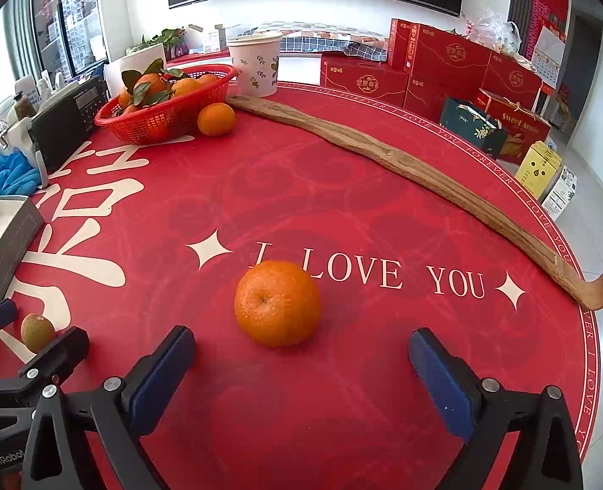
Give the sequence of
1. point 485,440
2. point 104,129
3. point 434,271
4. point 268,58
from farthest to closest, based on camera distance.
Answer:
point 104,129 > point 268,58 > point 434,271 > point 485,440

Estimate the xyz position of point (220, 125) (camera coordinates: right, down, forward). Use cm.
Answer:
(-7.3, -10.7, 20.8)

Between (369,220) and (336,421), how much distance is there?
11.5cm

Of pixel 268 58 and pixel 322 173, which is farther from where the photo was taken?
pixel 268 58

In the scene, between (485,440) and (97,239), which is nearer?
(485,440)

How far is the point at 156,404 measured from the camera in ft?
0.21

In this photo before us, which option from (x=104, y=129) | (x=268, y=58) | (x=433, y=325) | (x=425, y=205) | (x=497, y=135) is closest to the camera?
(x=433, y=325)

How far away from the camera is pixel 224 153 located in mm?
204

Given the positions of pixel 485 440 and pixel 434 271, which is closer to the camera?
pixel 485 440

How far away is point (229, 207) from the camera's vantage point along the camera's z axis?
0.16 metres

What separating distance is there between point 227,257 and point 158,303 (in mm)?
46

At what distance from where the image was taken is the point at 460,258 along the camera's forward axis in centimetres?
13.9

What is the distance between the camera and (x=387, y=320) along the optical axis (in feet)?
0.38

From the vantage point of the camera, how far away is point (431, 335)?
0.10 meters

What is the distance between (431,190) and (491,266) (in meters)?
0.07

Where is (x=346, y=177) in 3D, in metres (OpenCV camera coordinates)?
(0.032, -0.049, 0.183)

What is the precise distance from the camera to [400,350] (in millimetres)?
107

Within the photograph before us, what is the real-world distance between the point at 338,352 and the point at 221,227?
0.10m

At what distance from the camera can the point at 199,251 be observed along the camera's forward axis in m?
0.14

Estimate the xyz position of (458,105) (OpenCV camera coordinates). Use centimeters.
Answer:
(66.4, -60.2, 84.0)

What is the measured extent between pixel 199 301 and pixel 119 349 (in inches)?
2.08

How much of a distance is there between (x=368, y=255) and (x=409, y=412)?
84 mm

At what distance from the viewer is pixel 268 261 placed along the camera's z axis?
102mm
